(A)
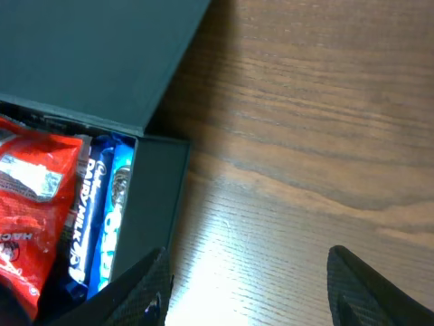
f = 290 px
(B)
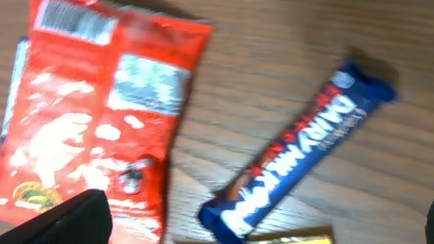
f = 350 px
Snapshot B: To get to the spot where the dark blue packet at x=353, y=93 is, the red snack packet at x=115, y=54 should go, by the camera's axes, 144 mm to the right, 23 mm down and 6 mm back.
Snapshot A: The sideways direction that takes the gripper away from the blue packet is right.
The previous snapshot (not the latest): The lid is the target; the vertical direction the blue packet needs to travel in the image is up.
